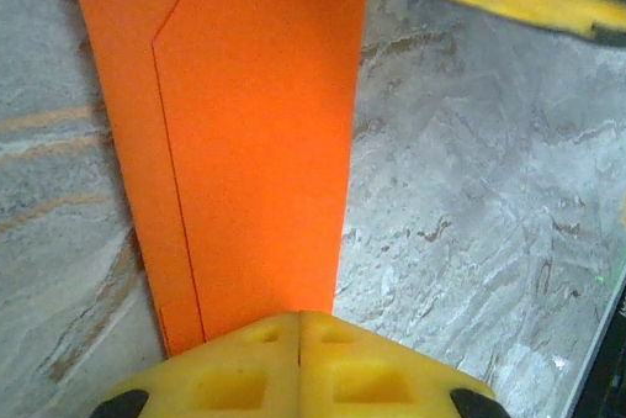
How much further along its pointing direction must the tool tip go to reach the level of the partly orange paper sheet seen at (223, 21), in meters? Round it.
0.01 meters.

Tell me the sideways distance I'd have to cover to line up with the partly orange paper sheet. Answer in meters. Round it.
0.01 meters left.

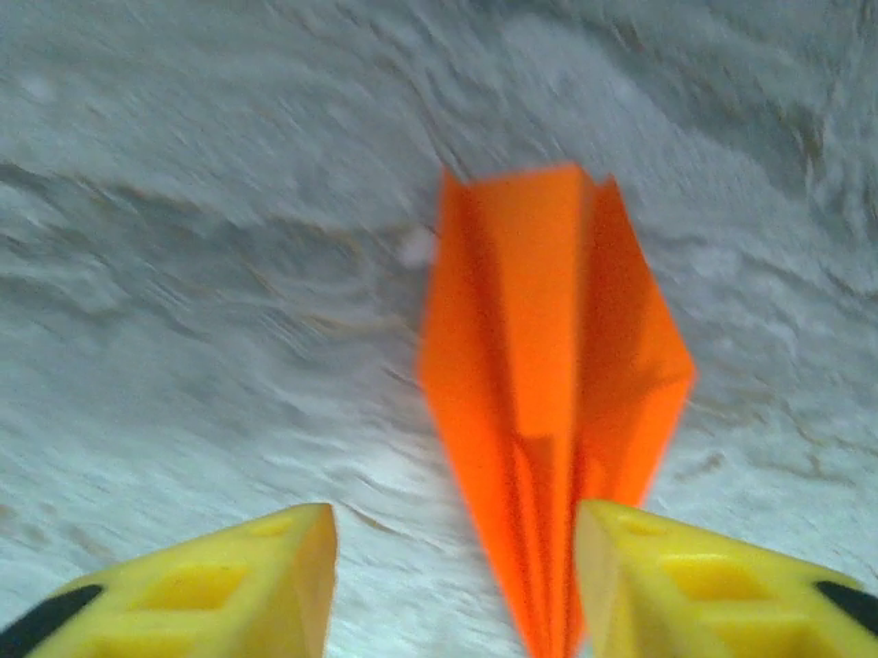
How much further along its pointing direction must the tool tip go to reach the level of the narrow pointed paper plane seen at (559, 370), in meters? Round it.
0.11 meters.

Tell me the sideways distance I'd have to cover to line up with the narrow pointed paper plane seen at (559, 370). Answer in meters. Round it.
0.04 meters right.

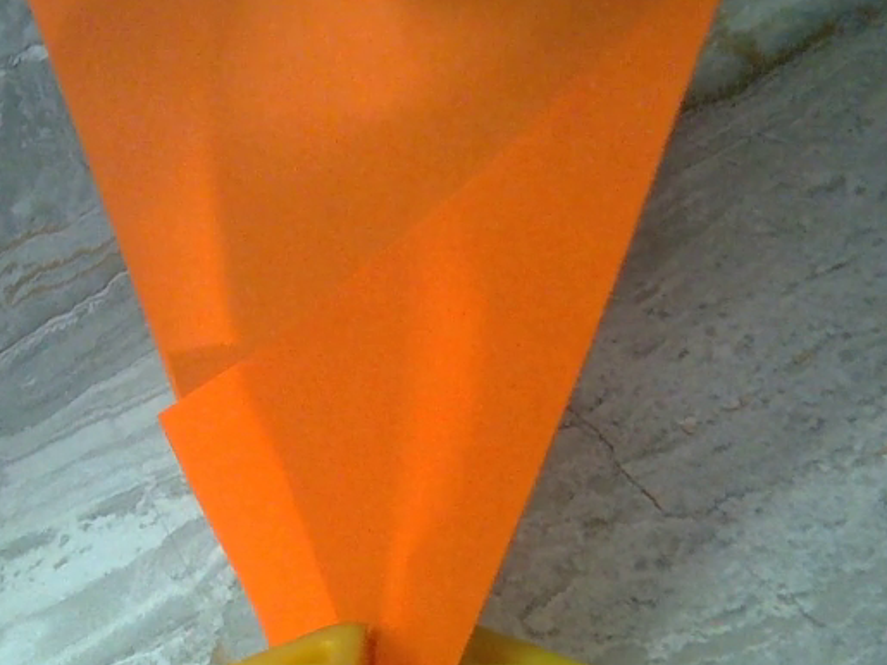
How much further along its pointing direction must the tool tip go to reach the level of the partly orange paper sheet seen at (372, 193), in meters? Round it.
0.05 meters.

